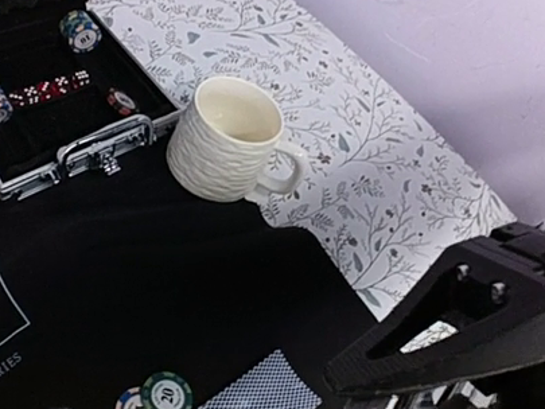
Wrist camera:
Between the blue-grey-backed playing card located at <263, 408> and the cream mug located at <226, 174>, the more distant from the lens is the cream mug.
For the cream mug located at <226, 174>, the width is 5.1 inches.
